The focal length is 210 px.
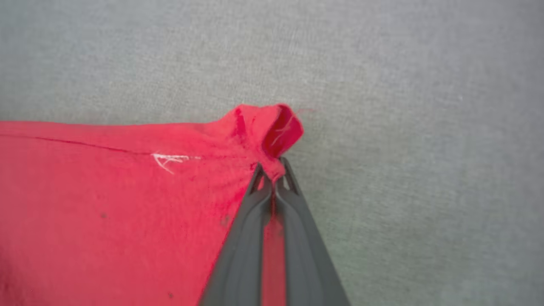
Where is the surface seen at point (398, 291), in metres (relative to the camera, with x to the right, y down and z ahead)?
(0.084, 0.093, 0.132)

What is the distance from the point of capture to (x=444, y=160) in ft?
0.470

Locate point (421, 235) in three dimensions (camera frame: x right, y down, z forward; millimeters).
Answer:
(101, 57, 136)

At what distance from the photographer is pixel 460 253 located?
0.132 metres

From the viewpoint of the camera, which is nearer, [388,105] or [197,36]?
[388,105]

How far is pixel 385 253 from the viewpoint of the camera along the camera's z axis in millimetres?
136

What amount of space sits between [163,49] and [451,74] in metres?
0.241

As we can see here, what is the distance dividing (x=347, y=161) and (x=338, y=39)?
0.103 metres

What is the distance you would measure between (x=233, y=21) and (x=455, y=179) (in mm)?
217

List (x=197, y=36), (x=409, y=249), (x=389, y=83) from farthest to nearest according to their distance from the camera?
(x=197, y=36), (x=389, y=83), (x=409, y=249)

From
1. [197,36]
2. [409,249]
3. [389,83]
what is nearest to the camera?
[409,249]

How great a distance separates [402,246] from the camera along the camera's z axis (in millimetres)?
136

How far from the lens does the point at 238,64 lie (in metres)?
0.172

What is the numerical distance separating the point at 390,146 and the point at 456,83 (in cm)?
7.6

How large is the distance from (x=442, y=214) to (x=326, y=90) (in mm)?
119

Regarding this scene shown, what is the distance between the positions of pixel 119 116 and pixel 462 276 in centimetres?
28.4

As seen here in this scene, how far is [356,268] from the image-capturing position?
13.6 cm

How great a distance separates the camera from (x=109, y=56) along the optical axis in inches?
7.40

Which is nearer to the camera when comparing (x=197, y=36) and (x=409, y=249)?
(x=409, y=249)

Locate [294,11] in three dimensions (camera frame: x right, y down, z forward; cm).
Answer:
(2.1, -12.4, 18.1)

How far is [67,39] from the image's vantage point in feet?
0.656

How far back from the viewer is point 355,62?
0.539 ft
